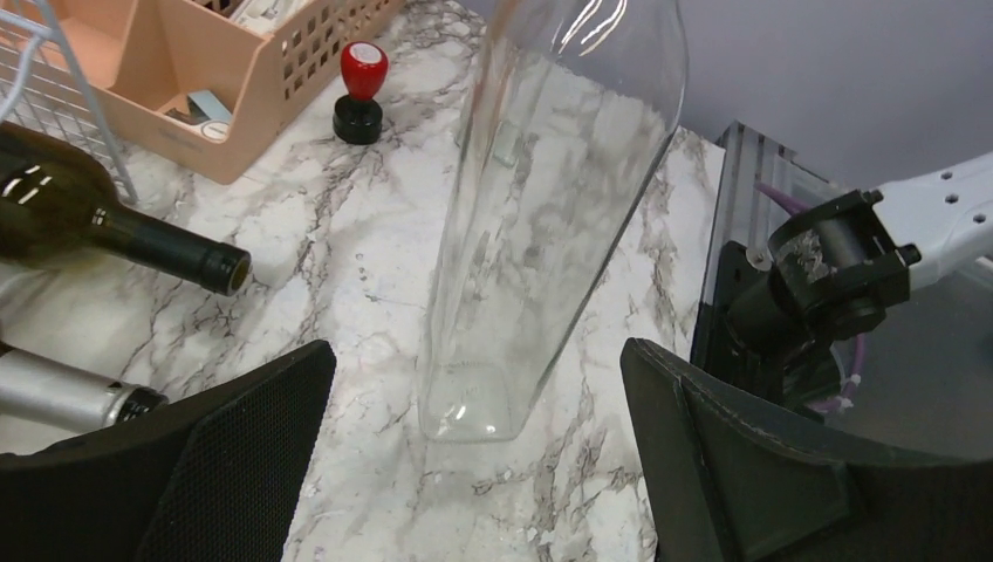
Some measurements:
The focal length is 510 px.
Is the bottle at column 63, row 213 positioned to the left or right of the gripper in this frame?
A: left
B: right
A
if the hand moves 20 cm straight ahead, does it still fall short of the bottle at column 63, row 213
A: Yes
B: No
B
